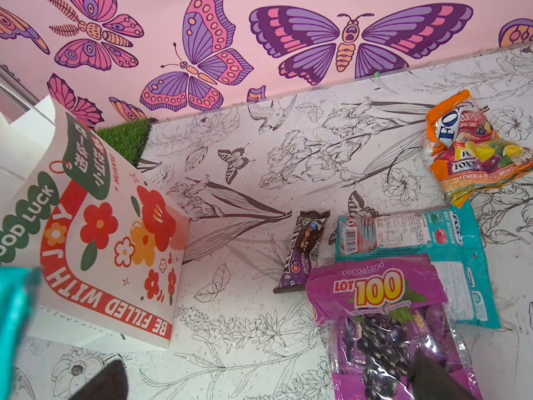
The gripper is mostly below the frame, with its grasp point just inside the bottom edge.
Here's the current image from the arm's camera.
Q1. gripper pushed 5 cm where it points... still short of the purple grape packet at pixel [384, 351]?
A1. Yes.

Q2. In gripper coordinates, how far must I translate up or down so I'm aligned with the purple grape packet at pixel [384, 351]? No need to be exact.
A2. Down by 5 in.

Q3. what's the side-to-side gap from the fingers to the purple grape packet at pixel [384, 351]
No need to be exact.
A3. Right by 4 in.

